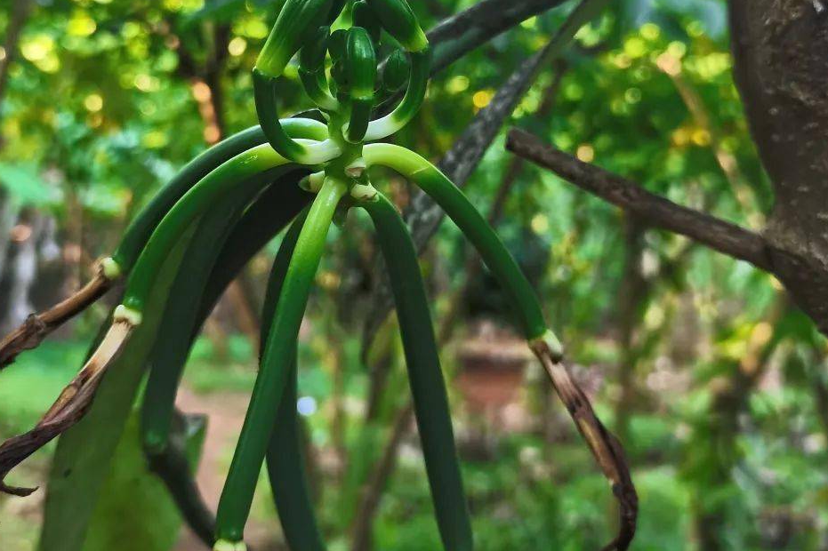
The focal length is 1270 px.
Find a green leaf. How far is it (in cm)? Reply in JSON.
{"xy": [96, 450], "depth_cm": 43.4}
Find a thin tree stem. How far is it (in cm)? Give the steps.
Location: (644, 202)
Edges: (508, 139), (775, 263)
Apparent size = √((775 - 508)² + (263 - 139)²) = 294 px
Physical size ≈ 10.6 cm
Distance = focal length · physical size / apparent size = 1270 · 10.6 / 294 = 45.8 cm
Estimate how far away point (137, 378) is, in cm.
43.1
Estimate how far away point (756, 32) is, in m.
0.44
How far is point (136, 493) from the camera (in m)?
0.48
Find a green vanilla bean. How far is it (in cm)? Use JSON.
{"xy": [293, 456], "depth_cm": 42.2}
